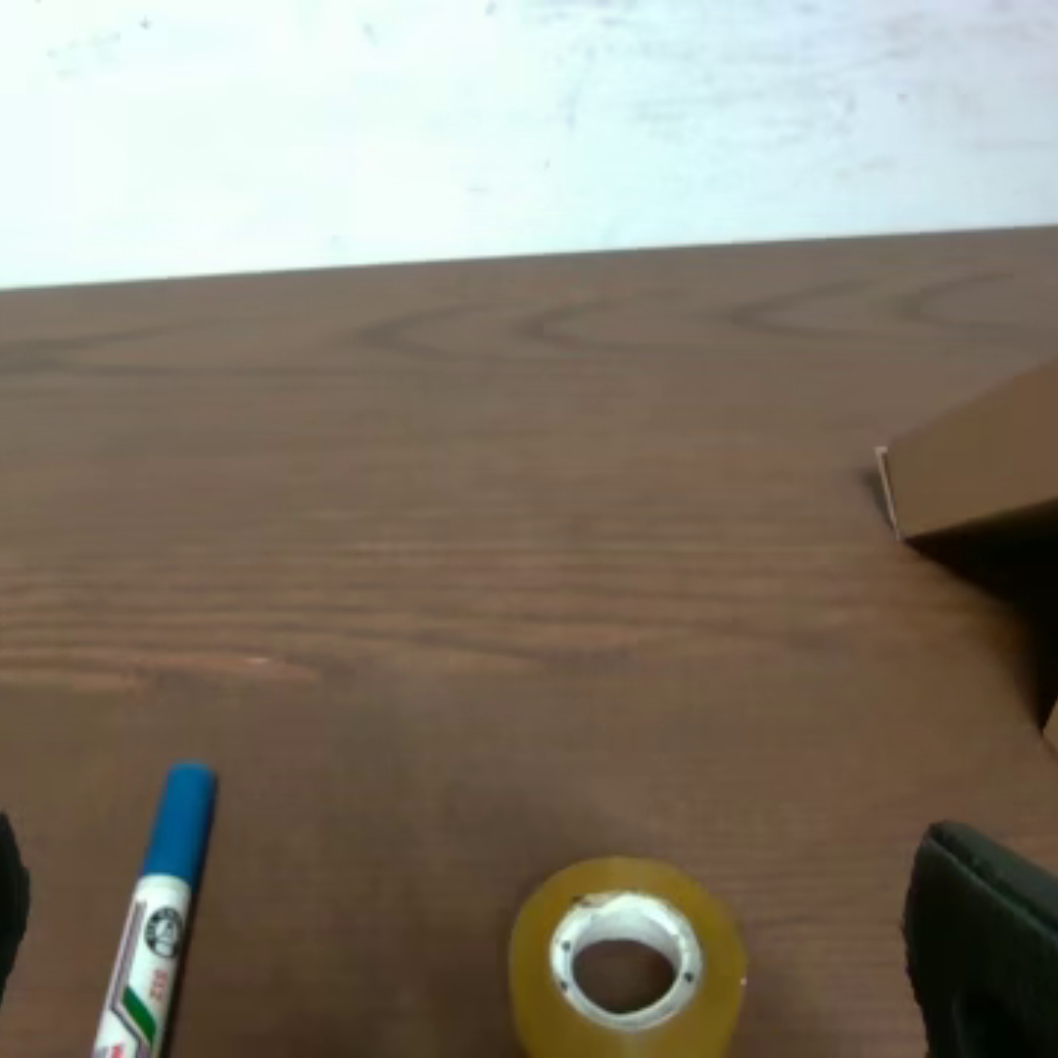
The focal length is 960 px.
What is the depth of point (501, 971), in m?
0.24
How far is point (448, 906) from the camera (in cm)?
26.0
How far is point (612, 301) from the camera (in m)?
0.54
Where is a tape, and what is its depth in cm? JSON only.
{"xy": [615, 897], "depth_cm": 23.8}
